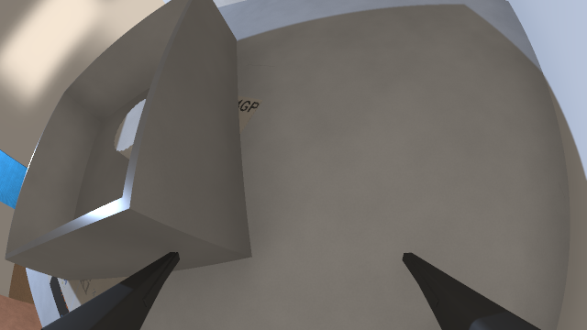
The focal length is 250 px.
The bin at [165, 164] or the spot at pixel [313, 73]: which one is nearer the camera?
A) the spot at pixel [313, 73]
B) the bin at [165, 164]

B)

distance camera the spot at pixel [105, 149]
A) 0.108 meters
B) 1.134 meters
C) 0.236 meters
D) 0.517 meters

C)

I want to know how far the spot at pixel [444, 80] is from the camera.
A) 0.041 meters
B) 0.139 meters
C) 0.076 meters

B)

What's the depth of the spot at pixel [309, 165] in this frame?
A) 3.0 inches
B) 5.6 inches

B)

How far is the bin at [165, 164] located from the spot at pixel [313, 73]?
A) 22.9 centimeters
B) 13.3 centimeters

B)

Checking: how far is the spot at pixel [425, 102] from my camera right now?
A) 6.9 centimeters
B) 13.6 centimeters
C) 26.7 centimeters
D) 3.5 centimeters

B)

